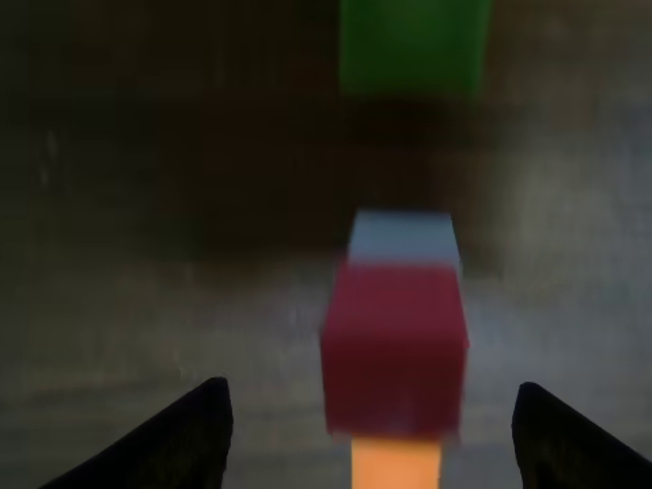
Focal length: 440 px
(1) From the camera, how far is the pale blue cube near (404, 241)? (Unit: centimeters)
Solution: The camera is 10.6 centimeters from the pale blue cube near (404, 241).
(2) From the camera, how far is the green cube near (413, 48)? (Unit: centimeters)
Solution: The camera is 8.0 centimeters from the green cube near (413, 48).
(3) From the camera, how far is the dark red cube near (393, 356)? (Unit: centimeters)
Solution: The camera is 7.5 centimeters from the dark red cube near (393, 356).
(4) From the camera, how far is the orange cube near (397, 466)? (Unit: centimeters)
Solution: The camera is 12.2 centimeters from the orange cube near (397, 466).
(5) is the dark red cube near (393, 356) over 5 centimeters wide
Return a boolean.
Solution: false
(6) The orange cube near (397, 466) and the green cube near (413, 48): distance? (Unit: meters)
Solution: My estimate is 0.106 meters.
